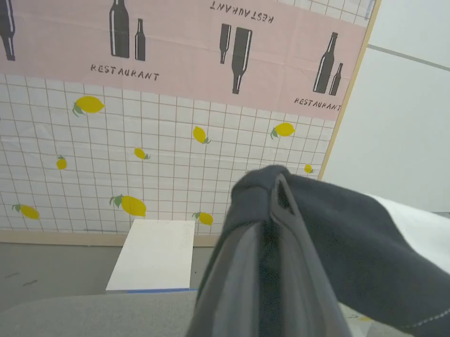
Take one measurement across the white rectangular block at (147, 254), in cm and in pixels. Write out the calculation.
Actual size ≈ 22.4 cm
Endpoints: (119, 254), (192, 256)
Apparent size = √((192 - 119)² + (256 - 254)²) = 73 px
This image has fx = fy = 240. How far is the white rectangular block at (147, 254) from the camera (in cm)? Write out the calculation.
Distance from the camera = focal length × actual size / apparent size = 240 × 22.4 / 73 = 73.6 cm
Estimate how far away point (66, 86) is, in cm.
63.4
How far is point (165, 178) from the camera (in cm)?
81.8
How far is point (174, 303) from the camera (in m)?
0.417
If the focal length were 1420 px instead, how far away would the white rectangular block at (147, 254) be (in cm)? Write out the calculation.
Distance from the camera = focal length × actual size / apparent size = 1420 × 22.4 / 73 = 435.7 cm
